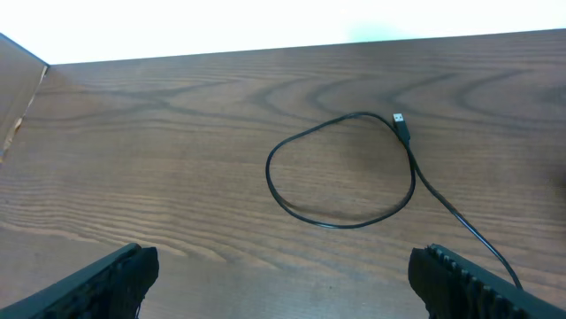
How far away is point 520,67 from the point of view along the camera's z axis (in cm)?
38.2

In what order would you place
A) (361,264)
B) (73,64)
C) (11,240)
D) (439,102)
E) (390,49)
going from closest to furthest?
(361,264) → (439,102) → (390,49) → (11,240) → (73,64)

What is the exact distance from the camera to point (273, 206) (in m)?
0.400

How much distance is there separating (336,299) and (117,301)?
315 mm

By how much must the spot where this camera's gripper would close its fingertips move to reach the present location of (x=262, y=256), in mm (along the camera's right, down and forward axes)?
(-29, 94, 284)

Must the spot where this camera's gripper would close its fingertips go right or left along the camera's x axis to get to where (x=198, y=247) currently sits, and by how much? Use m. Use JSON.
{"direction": "left", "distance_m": 0.121}

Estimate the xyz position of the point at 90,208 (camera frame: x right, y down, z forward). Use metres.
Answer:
(-0.323, 0.081, 0.472)

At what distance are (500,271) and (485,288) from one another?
0.324 metres

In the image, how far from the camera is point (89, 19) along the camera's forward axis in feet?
1.596

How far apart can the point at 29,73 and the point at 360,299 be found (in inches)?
30.40

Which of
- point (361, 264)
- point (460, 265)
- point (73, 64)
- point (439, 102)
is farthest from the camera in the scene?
point (73, 64)

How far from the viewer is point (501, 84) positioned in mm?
381

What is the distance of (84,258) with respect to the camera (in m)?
0.443

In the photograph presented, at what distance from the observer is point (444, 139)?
1.229 ft

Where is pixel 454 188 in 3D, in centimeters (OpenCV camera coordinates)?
(20.8, 3.5, 35.2)

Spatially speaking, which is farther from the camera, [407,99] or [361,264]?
[407,99]

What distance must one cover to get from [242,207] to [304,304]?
0.150 metres

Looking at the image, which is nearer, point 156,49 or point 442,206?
point 442,206

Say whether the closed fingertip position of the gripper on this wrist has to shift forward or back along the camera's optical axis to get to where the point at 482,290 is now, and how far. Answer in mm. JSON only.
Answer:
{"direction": "back", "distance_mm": 29}

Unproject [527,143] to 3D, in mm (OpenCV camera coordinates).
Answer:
(298, -20, 349)

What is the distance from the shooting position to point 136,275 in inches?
3.20

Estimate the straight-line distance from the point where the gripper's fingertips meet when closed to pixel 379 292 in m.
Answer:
0.289

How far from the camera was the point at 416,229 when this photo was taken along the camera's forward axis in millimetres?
347

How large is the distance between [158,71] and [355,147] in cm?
39.6

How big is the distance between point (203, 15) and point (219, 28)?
1.26 inches

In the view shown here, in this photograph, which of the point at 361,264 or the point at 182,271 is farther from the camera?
the point at 182,271

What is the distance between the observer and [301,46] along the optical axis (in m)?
0.482
